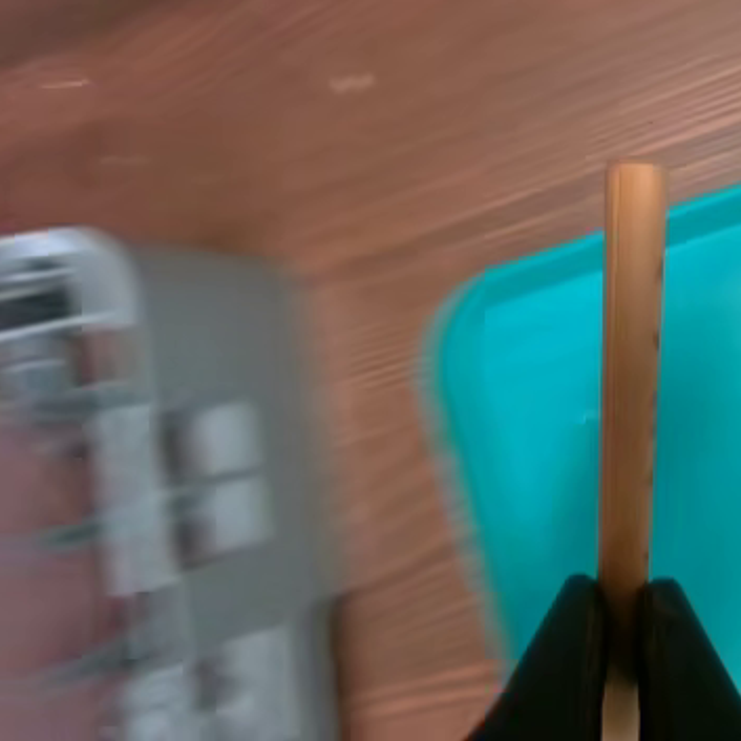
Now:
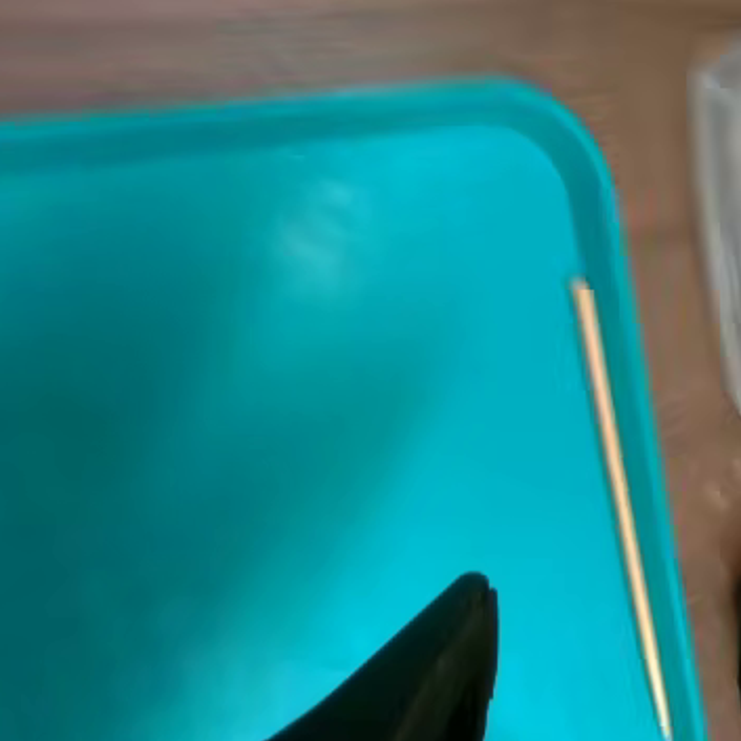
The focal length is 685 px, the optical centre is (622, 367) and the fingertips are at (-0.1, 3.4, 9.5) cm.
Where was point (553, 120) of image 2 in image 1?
out of view
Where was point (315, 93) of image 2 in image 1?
out of view
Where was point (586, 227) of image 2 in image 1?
out of view
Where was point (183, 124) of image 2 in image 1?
[721, 201]
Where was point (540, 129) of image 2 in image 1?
out of view
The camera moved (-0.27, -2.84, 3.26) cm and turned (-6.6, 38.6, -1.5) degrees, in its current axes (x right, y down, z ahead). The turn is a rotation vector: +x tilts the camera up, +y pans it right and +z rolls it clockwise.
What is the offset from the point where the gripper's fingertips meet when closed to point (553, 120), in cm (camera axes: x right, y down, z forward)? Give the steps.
Same point in image 1: out of view, so can't triangulate
Depth ≈ 27.3 cm
Right of the camera = (x − centre x) × depth ÷ focal length = (553 − 622) × 27.3 ÷ 685 = -2.7 cm
Down from the camera = (y − centre y) × depth ÷ focal length = (120 − 367) × 27.3 ÷ 685 = -9.8 cm
Offset = (right, down, depth) − fingertips = (-2.7, -9.8, 27.3) − (-0.1, 3.4, 9.5) = (-2.6, -13.2, 17.8) cm
Is that point where the fingertips would close? no
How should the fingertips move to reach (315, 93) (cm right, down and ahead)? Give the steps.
Same point in image 1: out of view, so can't triangulate
Depth ≈ 24.4 cm
Right of the camera ≈ -11.0 cm
Down from the camera ≈ -9.9 cm
Offset = (right, down, depth) − fingertips = (-11.0, -9.9, 24.4) − (-0.1, 3.4, 9.5) = (-10.9, -13.3, 14.9) cm
Is that point where the fingertips would close? no
